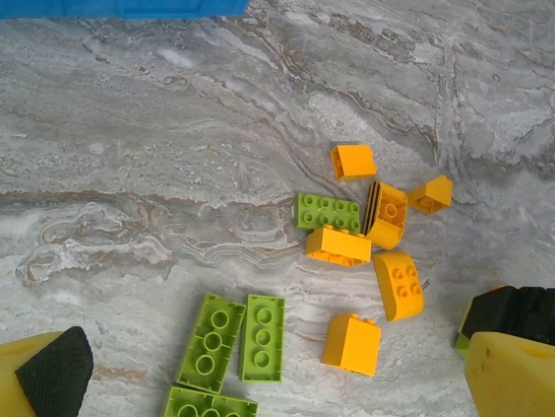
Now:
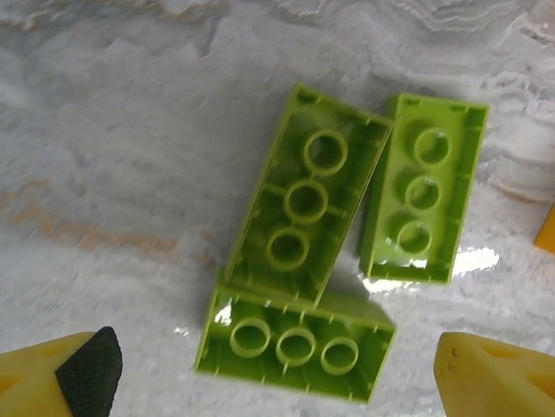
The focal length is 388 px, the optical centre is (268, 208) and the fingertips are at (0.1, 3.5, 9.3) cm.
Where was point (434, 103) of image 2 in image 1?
[263, 297]
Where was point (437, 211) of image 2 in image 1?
[271, 345]
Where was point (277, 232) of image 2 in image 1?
[200, 356]
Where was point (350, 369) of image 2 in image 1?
out of view
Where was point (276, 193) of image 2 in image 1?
[199, 338]
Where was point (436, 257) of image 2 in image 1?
[274, 370]
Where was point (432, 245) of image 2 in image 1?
[271, 363]
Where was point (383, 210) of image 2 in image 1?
[246, 346]
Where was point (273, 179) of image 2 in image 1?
[197, 332]
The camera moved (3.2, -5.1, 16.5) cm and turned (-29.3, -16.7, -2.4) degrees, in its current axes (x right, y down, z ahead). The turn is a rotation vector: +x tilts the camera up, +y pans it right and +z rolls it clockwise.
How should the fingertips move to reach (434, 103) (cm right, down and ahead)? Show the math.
Match in image 1: (263, 297)
Lens distortion: small
Corrected for the turn = (263, 297) rotated by (29.3, 16.7, 2.4) degrees = (383, 94)
Shift in x = 383 - 434 = -51 px
Pixels from centre = 383 - 268 = 115 px
Depth = (focal length * move right - pixels from centre * move ahead) / shift = (388 * 3.2 - 115 * 16.5) / (-51) = (1241.6 - 1897.5) / (-51) = -655.9 / (-51) = 12.9 cm
Right of the camera = (x - centre x) * depth / focal length = (434 - 268) * 12.9 / 388 = 5.5 cm
Down from the camera = (y - centre y) * depth / focal length = (103 - 208) * 12.9 / 388 = -3.5 cm
From the fingertips = (right, down, depth) - fingertips = (5.5, -3.5, 12.9) - (0.1, 3.5, 9.3) = (5.4, -7.0, 3.6) cm
If I closed now, would that point be between the fingertips? no
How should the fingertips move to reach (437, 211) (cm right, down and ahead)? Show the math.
Match in image 1: (271, 345)
Lens distortion: small
Corrected for the turn = (271, 345) rotated by (29.3, 16.7, 2.4) degrees = (386, 143)
Shift in y = 143 - 211 = -68 px
Pixels from centre = 143 - 208 = -65 px
Depth = (focal length * move down - pixels from centre * move ahead) / shift = (388 * (-5.1) - (-65) * 16.5) / (-68) = (-1978.8 - (-1072.5)) / (-68) = -906.3 / (-68) = 13.3 cm
Right of the camera = (x - centre x) * depth / focal length = (437 - 268) * 13.3 / 388 = 5.8 cm
Down from the camera = (y - centre y) * depth / focal length = (211 - 208) * 13.3 / 388 = 0.1 cm
From the fingertips = (right, down, depth) - fingertips = (5.8, 0.1, 13.3) - (0.1, 3.5, 9.3) = (5.7, -3.4, 4.0) cm
If I closed now, would that point be between the fingertips? no
